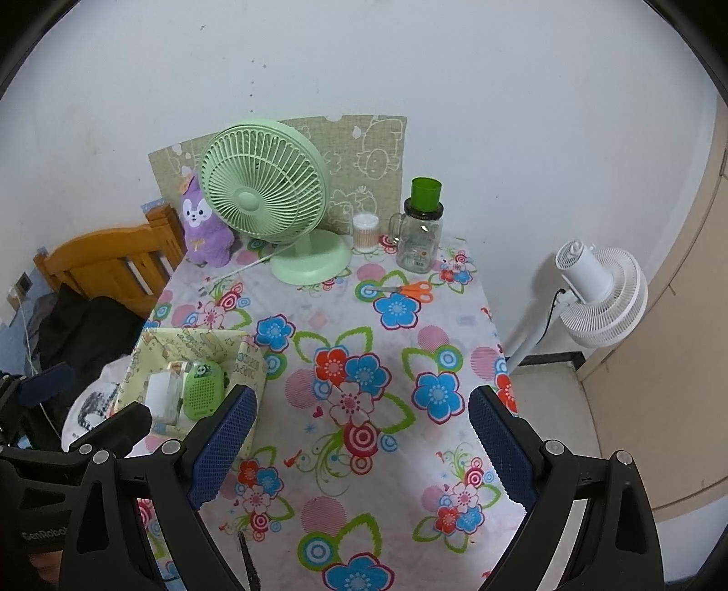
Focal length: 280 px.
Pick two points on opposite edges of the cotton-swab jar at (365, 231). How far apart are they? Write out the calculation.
Physical size ≈ 8.7 cm
Endpoints: (365, 212), (365, 252)
Size in pixels = 252 - 212 = 40 px
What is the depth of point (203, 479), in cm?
6.6
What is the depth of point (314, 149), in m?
0.324
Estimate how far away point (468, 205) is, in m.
0.590
